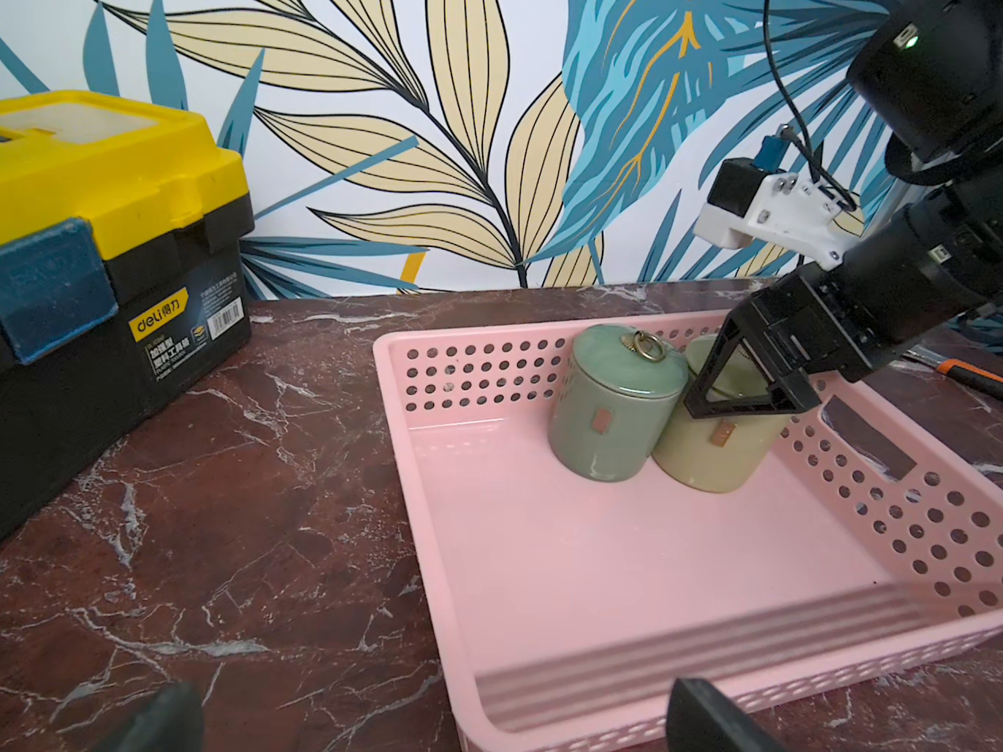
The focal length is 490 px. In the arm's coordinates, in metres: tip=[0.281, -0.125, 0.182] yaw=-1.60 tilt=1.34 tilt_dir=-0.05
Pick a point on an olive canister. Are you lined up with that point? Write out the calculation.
Olive canister: at (712, 459)
Spot straight below the gripper: below the picture
Error right in the picture ≈ 0.218 m
Error up in the picture ≈ 0.216 m
Picture right, in the arm's axes = (cos(yaw), sin(yaw)) = (cos(-1.60), sin(-1.60)) = (-0.029, -1.000)
Picture up, in the arm's axes = (-sin(yaw), cos(yaw)) = (1.000, -0.029)
Move = error right · picture right + error up · picture up = 0.218 · (-0.029, -1.000) + 0.216 · (1.000, -0.029) = (0.210, -0.224) m
New position = tip + move = (0.281, -0.125) + (0.210, -0.224) = (0.491, -0.349) m
Distance to move = √(0.210² + (-0.224)²) = 0.307 m
Lined up (within 0.02 m)? 0.307 ≥ 0.02, so no
